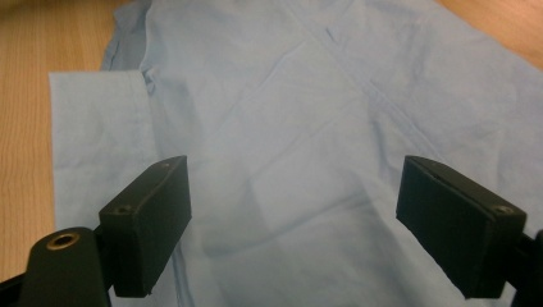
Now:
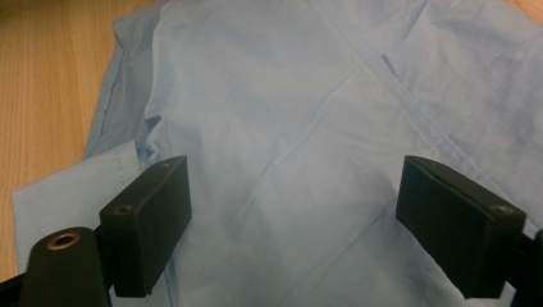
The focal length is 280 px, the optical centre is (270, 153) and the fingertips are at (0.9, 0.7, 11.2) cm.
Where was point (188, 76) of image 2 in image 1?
[175, 46]
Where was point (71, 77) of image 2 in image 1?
[77, 53]
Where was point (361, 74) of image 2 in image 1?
[309, 43]
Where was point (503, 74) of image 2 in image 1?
[408, 35]
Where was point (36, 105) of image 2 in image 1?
[47, 65]
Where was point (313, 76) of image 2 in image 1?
[273, 46]
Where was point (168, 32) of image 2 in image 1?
[158, 12]
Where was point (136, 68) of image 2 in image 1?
[131, 43]
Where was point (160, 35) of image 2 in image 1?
[152, 15]
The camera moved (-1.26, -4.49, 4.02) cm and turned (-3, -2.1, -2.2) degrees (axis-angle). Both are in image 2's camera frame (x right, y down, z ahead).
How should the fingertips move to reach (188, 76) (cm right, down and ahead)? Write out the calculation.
In image 1: (175, 46)
Lens distortion: small
Without the rotation = (175, 46) rotated by (3, 2.1, 2.2) degrees = (189, 27)
Disparity in y = 27 - 76 = -49 px
Pixels from centre = 27 - 153 = -126 px
Depth = (focal length × move down - pixels from centre × move ahead) / disparity = (280 × (-4.49) - (-126) × 4.02) / (-49) = (-1257.2 - (-506.52)) / (-49) = -750.68 / (-49) = 15.3 cm
Right of the camera = (x - centre x) × depth / focal length = (188 - 270) × 15.3 / 280 = -4.5 cm
Down from the camera = (y - centre y) × depth / focal length = (76 - 153) × 15.3 / 280 = -4.2 cm
Offset = (right, down, depth) - fingertips = (-4.5, -4.2, 15.3) - (0.9, 0.7, 11.2) = (-5.4, -4.9, 4.1) cm
Between the fingers? no
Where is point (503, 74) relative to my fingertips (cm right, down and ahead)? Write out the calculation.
In image 1: (408, 35)
Lens distortion: small
Without the rotation = (408, 35) rotated by (3, 2.1, 2.2) degrees = (429, 21)
Disparity in x = 429 - 503 = -74 px
Pixels from centre = 429 - 270 = 159 px
Depth = (focal length × move right - pixels from centre × move ahead) / disparity = (280 × (-1.26) - 159 × 4.02) / (-74) = (-352.8 - 639.18) / (-74) = -991.98 / (-74) = 13.4 cm
Right of the camera ≈ 11.3 cm
Down from the camera ≈ -3.8 cm
Offset = (right, down, depth) - fingertips = (11.3, -3.8, 13.4) - (0.9, 0.7, 11.2) = (10.4, -4.5, 2.2) cm
Between the fingers? no
